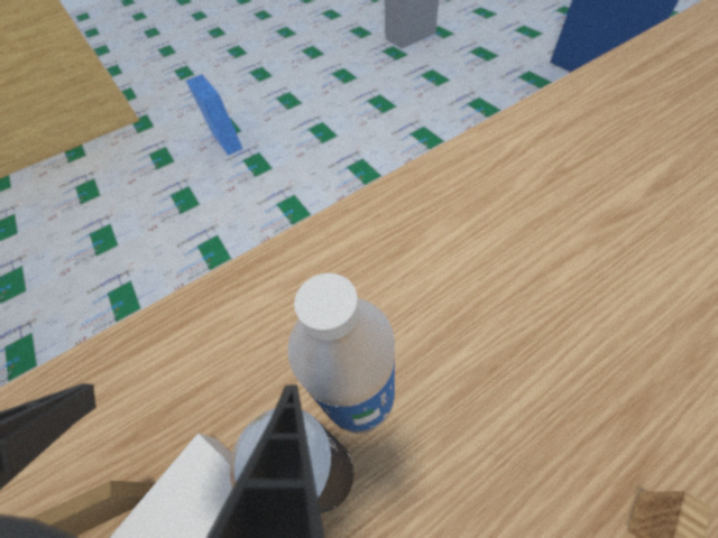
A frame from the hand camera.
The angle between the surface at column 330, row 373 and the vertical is 28 degrees.
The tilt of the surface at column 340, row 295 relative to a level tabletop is 0 degrees.
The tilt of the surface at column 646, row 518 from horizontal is 90 degrees.
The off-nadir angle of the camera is 33 degrees.
